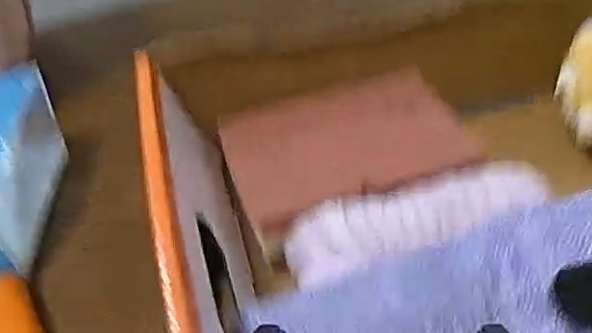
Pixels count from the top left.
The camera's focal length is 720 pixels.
**If a printed copy of the photo were rotated by 180 degrees once, where would the purple ribbed cloth @ (x=463, y=294) be, right or left?**
Left

**Would cropping away the right half of this picture keep the part of the folded pale pink cloth @ (x=415, y=217) in view?**
No

**For someone facing the lens head-on, which arm, right or left, would have to reach across their body to touch the folded pale pink cloth @ (x=415, y=217)?**
Right

